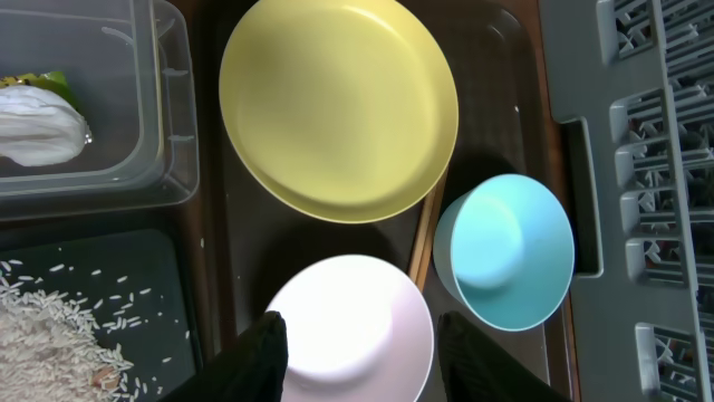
left or right to line up w/ the blue bowl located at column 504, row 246? Reply in plain English.
Answer: Right for the blue bowl.
If you want to line up with the round yellow plate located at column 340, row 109, is it a left or a right move? Reply in plain English.
Answer: That's left.
How far should I advance the hand so its fingertips are level with the blue bowl? Roughly is fine. Reply in plain English.
Answer: Still 20cm.
In the gripper frame, where vertically is the round yellow plate compared with the gripper's line of pointing? Roughly is fine. Reply in plain English.
Answer: 1cm up in the wrist view.
